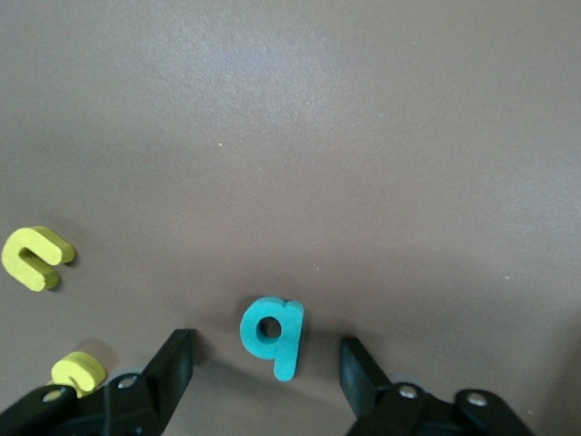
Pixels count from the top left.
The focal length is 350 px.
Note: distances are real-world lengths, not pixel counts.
Measured point to point, the spot at x=30, y=81 and the spot at x=208, y=221 are 10 cm apart.
Measured point to point, the spot at x=325, y=387 and the spot at x=232, y=74 are 14 cm apart.
Measured point to point, the spot at x=367, y=155 and the spot at x=164, y=391 are 11 cm apart.
The distance between the lens and the spot at x=325, y=387 is 15 cm.
In this photo, of the spot at x=164, y=391 and the spot at x=232, y=74, the one closer to the camera is the spot at x=164, y=391.
Along the camera's viewing axis, the spot at x=30, y=81 is 15 cm out.
